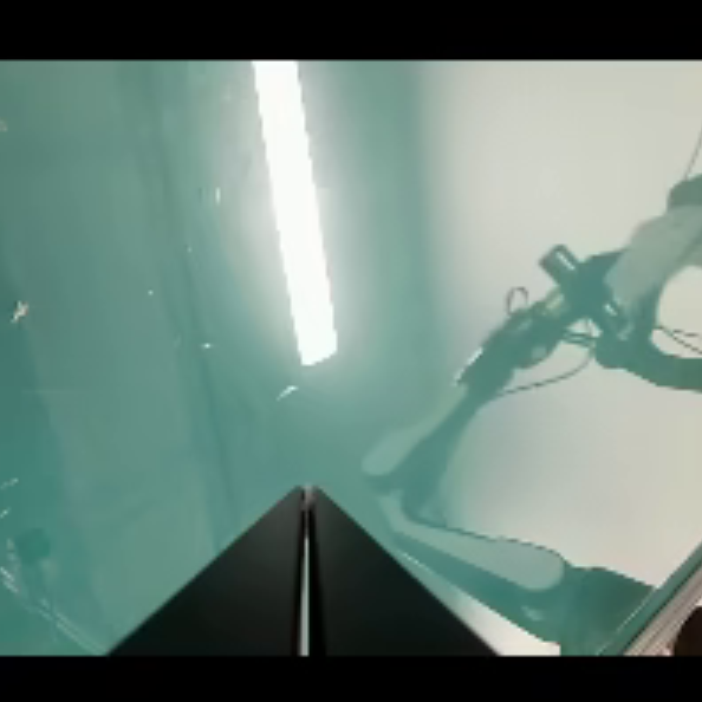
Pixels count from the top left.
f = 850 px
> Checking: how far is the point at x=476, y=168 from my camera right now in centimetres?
47.3
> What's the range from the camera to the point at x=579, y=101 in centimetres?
52.9
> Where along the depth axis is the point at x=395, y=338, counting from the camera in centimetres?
44.9
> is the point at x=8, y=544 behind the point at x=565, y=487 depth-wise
no
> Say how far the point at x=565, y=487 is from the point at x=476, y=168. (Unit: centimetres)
24.8
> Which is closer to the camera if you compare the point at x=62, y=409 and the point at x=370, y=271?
point at x=62, y=409
